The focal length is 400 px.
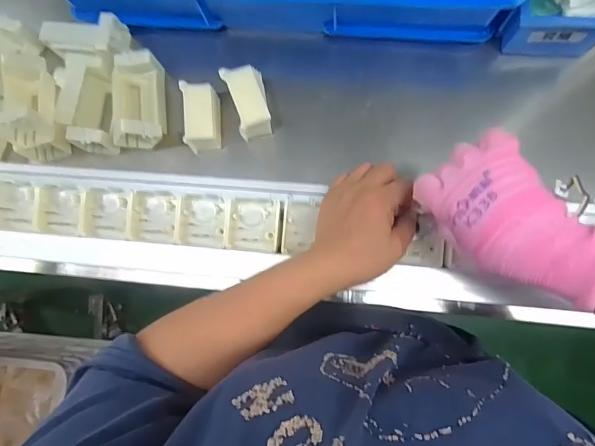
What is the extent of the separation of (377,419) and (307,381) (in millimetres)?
46

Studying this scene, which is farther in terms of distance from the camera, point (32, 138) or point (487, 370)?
point (32, 138)

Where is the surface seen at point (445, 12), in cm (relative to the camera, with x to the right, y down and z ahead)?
(19.1, -27.1, 51.7)

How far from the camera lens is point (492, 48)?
0.554m

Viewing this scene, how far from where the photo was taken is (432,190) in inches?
12.12

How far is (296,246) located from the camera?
0.391m

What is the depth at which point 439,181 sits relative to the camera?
0.306 m

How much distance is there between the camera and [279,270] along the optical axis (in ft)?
1.119

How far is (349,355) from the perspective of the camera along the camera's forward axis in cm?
30.3

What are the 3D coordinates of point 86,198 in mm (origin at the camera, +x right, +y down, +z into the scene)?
(-213, -25, 402)

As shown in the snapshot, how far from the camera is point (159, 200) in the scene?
404 mm

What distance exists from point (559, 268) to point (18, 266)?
45.89 inches

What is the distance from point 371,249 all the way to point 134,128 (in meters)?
0.339

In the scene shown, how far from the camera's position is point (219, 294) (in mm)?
344

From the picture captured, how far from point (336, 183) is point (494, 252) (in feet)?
0.490

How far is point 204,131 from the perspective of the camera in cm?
52.2

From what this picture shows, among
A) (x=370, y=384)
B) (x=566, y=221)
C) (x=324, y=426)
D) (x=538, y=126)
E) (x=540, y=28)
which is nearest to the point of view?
(x=324, y=426)

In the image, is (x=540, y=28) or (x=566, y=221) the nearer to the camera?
(x=566, y=221)

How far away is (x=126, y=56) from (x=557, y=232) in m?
0.526

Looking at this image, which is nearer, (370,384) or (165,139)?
(370,384)

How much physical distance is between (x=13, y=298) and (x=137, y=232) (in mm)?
1230

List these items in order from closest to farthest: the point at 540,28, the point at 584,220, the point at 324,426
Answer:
the point at 324,426
the point at 584,220
the point at 540,28

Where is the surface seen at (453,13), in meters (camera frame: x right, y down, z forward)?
(0.200, -0.267, 0.513)
